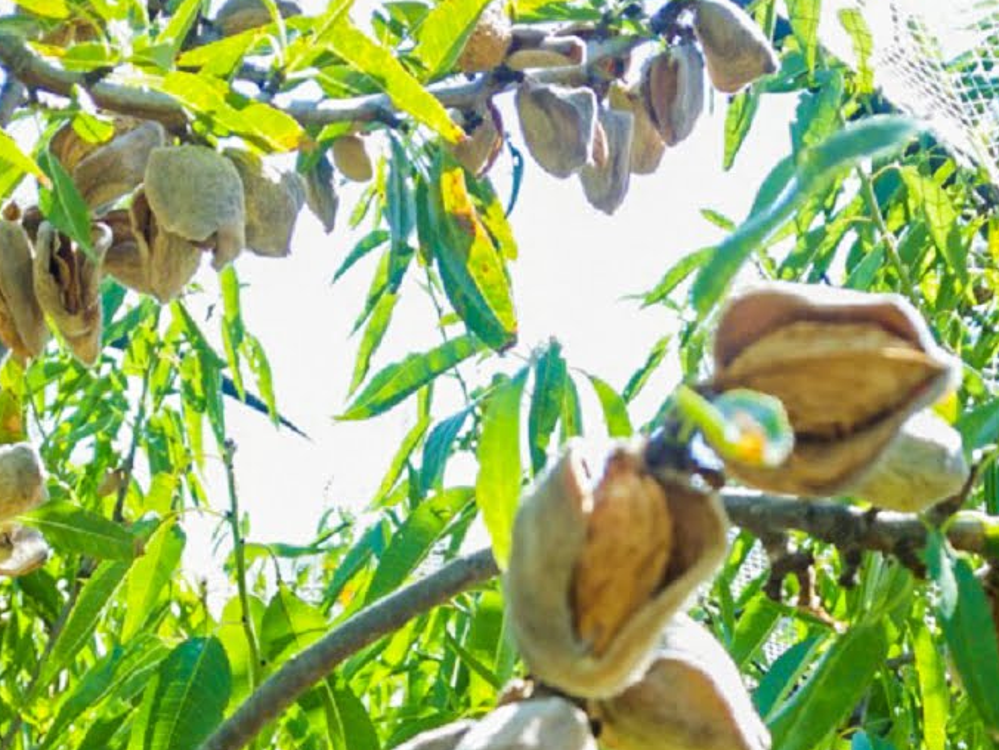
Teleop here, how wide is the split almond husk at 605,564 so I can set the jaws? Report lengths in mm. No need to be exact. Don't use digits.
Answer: thirty-two millimetres
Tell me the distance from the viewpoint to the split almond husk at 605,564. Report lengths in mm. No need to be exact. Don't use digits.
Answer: five hundred ten millimetres
